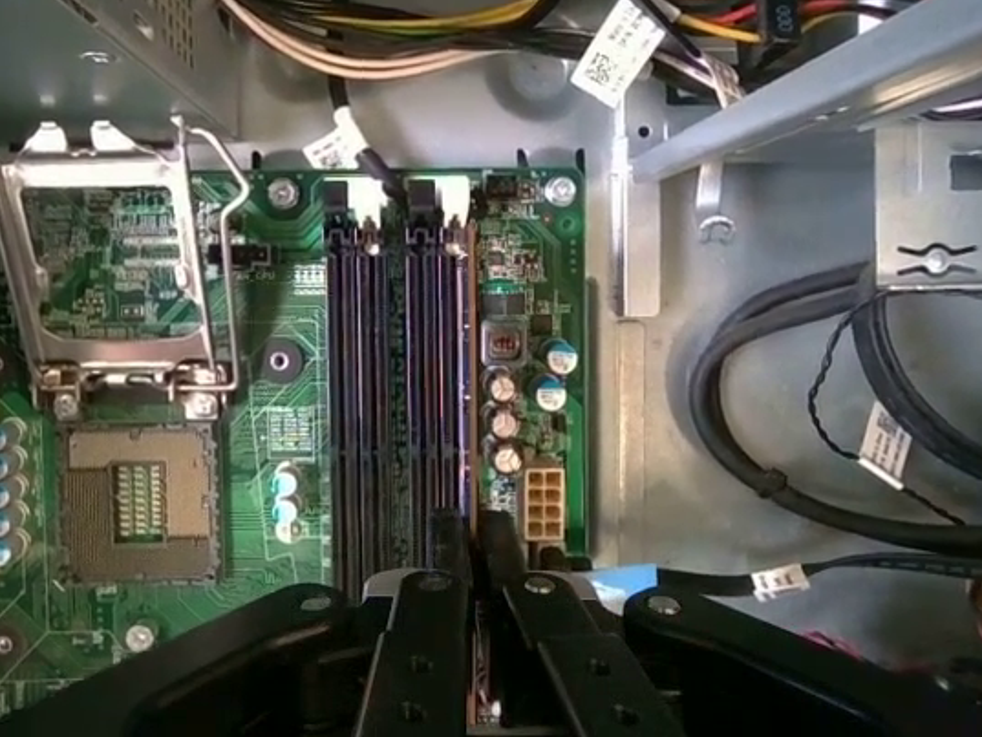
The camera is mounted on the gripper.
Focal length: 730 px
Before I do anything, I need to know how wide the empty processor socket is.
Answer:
0.040 m
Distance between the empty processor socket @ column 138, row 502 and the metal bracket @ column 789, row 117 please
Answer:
0.174 m
